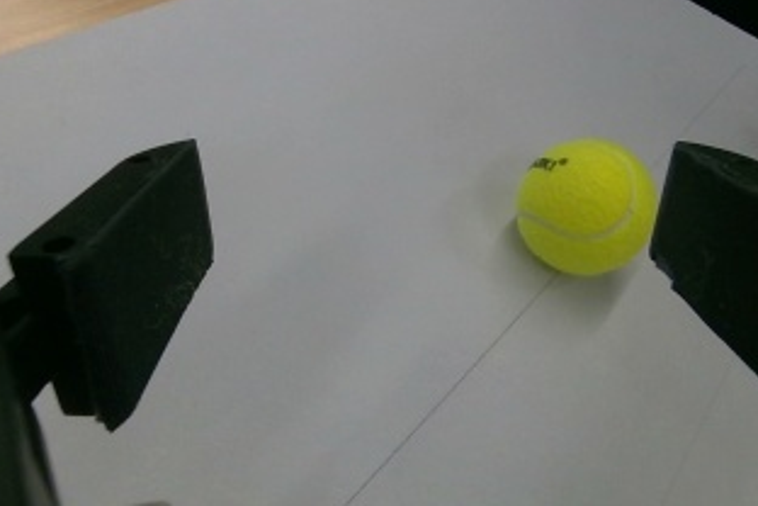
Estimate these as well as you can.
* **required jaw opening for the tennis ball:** 64 mm
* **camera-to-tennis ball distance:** 235 mm
